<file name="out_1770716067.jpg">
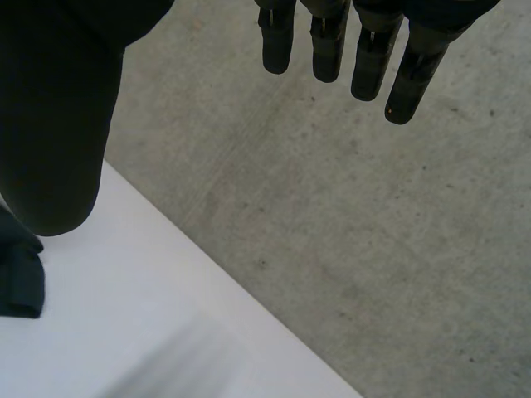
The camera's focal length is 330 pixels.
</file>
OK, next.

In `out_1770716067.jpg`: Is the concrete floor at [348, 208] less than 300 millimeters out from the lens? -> No
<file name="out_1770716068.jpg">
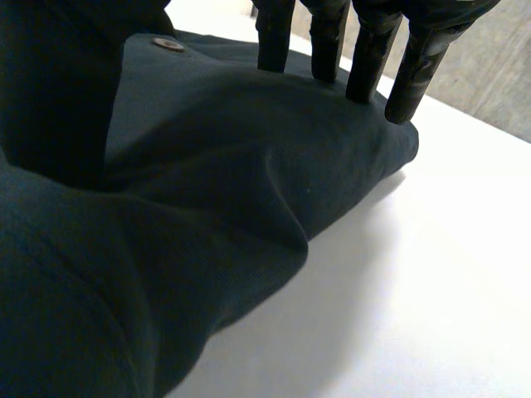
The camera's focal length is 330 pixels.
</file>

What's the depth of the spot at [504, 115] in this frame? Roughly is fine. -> 489 millimeters
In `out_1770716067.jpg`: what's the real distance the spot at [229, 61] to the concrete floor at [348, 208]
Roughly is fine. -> 426 millimeters
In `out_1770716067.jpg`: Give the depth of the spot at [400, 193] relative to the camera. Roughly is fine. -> 659 millimeters
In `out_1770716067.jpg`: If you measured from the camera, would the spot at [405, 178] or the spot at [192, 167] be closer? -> The spot at [405, 178]
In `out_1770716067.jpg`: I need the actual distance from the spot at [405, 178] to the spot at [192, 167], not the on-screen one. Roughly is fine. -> 470 millimeters
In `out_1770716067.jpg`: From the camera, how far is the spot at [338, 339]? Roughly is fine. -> 703 millimeters
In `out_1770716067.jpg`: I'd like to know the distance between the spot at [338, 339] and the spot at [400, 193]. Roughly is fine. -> 338 millimeters
